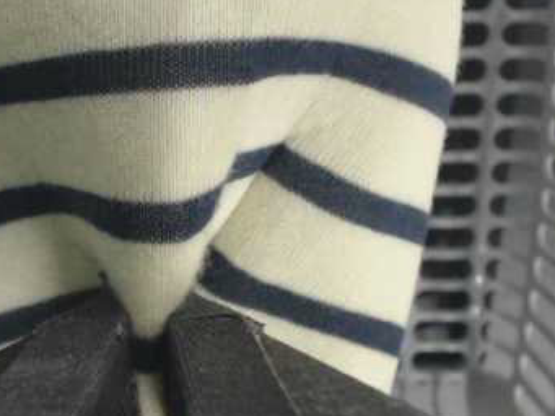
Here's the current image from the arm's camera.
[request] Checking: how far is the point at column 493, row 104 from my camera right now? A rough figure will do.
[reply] 41 centimetres
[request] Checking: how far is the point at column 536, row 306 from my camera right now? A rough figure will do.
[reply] 41 centimetres
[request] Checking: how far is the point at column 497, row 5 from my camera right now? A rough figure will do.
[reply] 41 centimetres
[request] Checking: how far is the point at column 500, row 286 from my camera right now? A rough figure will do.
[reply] 43 centimetres
